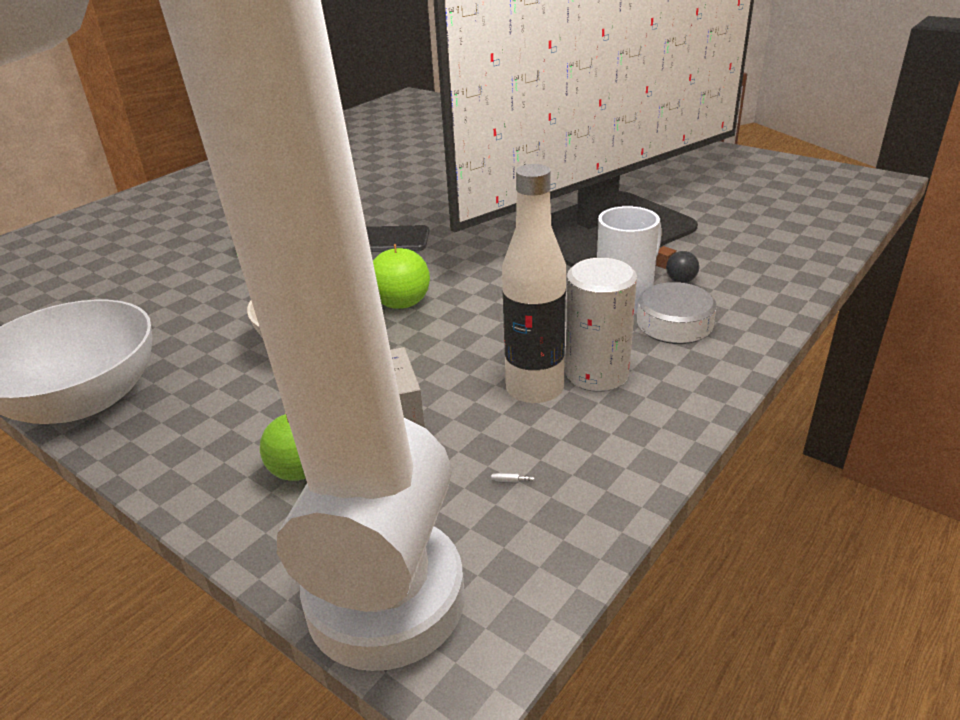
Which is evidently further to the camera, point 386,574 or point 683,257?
point 683,257

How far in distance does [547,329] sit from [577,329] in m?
0.04

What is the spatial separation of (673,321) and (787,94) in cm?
367.7

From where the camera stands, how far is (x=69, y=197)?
291.2 centimetres

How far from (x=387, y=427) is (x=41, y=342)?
0.57m

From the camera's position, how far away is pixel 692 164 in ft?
4.20

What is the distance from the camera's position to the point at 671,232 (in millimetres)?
1048

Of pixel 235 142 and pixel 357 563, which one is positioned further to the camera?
pixel 357 563

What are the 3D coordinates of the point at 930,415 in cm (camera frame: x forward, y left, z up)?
(170.6, -100.8, -12.4)

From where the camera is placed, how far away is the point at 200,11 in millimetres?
313

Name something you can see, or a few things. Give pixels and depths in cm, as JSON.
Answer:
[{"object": "ball", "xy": [682, 267], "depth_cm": 92.4}, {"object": "bowl", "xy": [70, 359], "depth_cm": 84.5}]

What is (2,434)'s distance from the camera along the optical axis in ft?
7.31

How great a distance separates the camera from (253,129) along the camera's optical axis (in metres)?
0.34

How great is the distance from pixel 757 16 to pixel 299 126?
4169 mm

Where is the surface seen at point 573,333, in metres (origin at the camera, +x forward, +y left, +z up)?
(0.749, -0.092, 0.026)

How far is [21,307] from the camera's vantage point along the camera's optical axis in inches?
38.54

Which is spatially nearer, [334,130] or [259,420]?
[334,130]

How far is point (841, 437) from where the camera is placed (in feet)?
6.24
